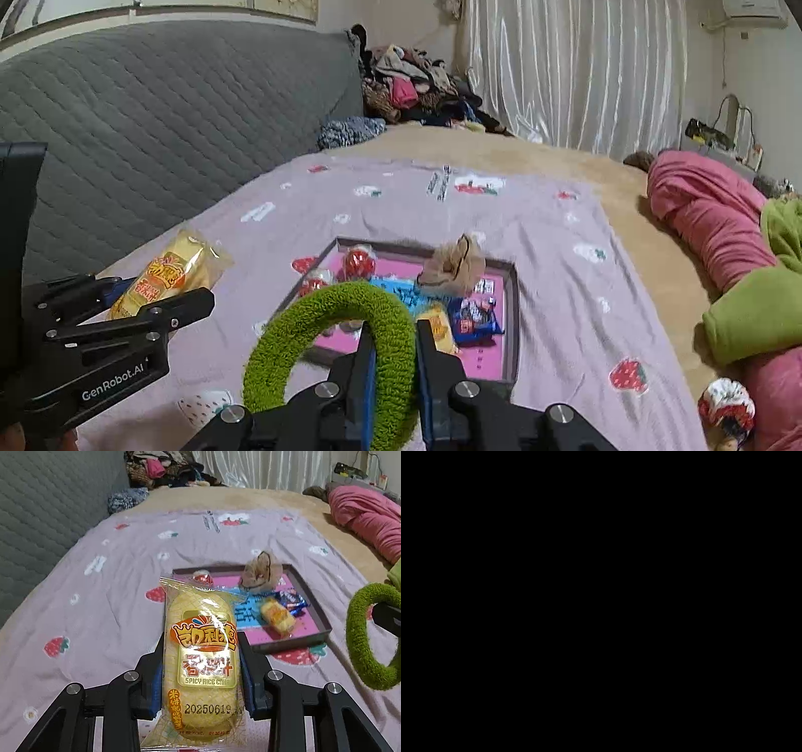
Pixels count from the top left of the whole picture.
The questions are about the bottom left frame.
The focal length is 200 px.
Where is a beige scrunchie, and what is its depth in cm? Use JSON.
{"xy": [262, 572], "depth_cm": 45.1}
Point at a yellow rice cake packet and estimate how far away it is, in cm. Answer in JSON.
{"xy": [202, 656], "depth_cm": 8.9}
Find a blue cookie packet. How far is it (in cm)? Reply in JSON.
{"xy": [292, 602], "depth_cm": 38.1}
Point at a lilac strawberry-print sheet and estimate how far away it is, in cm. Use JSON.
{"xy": [112, 591], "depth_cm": 45.0}
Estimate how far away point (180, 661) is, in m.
0.087
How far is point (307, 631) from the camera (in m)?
0.350
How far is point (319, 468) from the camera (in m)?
2.290
